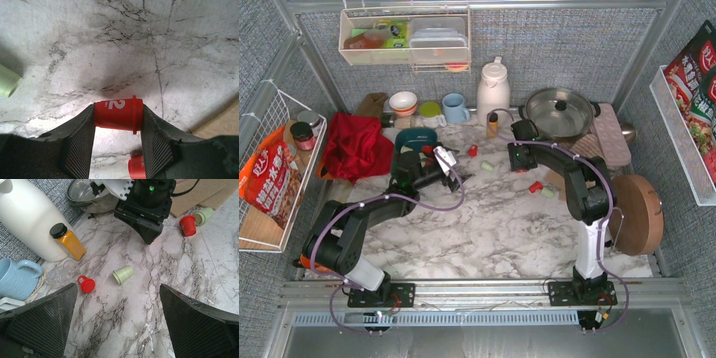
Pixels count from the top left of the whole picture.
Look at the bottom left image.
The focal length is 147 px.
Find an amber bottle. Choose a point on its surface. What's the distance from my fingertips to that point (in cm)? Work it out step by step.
Where the fingertips would meet: pixel (113, 286), depth: about 15.0 cm
Amber bottle: pixel (68, 241), depth: about 37.2 cm
Forward = object depth - fingertip depth = 37.2 - 15.0 = 22.2 cm
Right of the fingertips: about -12.3 cm
Down from the fingertips: about -8.9 cm
Total distance = sqrt(forward^2 + right^2 + down^2) = sqrt(22.2^2 + (-12.3)^2 + (-8.9)^2) = 26.9 cm
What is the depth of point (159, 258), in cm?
34.5
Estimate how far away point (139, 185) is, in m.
0.240
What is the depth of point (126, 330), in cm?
28.1
